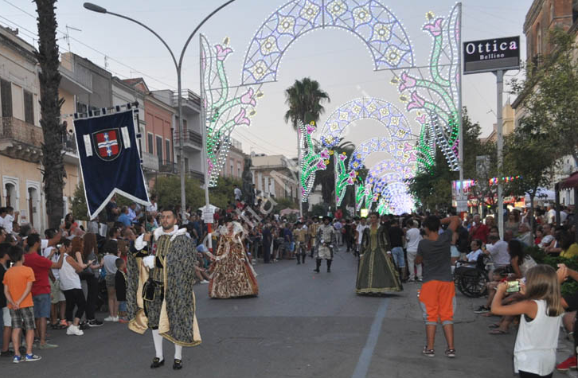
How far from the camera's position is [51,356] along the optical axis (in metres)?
8.73

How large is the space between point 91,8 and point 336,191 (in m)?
30.1

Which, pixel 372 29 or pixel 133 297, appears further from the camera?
pixel 372 29

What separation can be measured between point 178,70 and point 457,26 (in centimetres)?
968

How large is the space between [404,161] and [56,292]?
32.5m

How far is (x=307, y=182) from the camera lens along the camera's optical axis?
43751 mm

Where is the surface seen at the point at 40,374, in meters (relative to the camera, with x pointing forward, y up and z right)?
(7.62, -2.10, -2.82)

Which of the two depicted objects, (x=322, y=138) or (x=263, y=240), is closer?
(x=263, y=240)

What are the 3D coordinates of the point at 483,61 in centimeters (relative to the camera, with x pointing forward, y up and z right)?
(2067, 392, 599)

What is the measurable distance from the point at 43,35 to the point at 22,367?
8561 millimetres

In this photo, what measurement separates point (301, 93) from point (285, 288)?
1800 inches

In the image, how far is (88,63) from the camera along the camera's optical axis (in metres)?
34.0

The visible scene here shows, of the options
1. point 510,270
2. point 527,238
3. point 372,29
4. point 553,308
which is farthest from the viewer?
point 372,29

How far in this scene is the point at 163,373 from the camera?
7.35m

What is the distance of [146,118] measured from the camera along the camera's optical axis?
41984 mm

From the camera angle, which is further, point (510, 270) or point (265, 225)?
point (265, 225)

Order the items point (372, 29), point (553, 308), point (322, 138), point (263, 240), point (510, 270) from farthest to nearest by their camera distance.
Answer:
1. point (322, 138)
2. point (263, 240)
3. point (372, 29)
4. point (510, 270)
5. point (553, 308)

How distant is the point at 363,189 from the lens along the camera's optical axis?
59.6 meters

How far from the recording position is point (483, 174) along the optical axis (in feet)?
84.9

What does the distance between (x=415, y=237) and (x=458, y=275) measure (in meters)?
3.22

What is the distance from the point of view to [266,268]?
79.5 feet

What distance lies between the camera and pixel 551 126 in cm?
1298

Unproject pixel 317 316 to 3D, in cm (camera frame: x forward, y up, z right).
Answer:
(1121, -212, 47)
